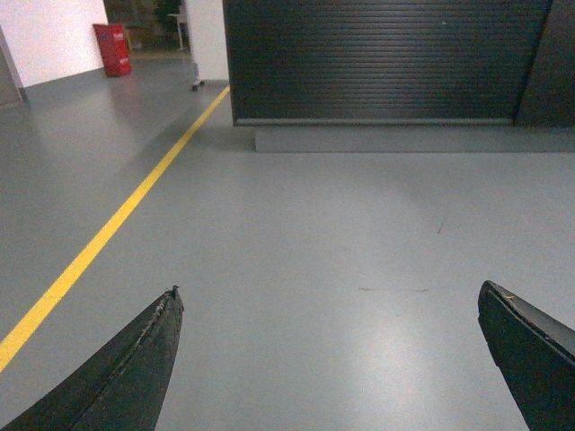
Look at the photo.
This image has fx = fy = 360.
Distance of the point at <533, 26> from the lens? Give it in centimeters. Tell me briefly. About 149.5 cm from the camera.
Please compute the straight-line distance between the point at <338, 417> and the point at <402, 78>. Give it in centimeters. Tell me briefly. Straight line: 146.0 cm.
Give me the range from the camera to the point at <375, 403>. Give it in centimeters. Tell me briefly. About 68.7 cm from the camera.
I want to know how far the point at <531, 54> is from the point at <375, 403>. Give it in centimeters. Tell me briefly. My estimate is 163.3 cm.
